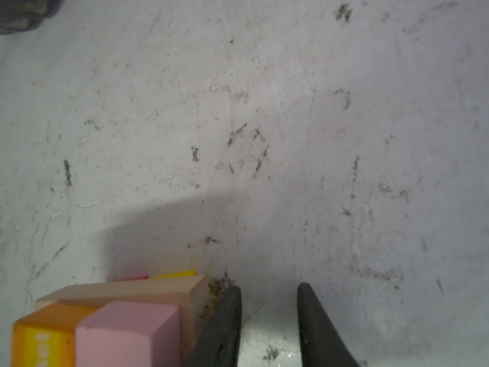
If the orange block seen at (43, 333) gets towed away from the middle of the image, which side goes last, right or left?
right
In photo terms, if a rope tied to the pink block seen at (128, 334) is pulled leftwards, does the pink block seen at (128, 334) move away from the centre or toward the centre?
away from the centre
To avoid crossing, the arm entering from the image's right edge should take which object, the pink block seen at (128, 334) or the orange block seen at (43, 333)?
the pink block
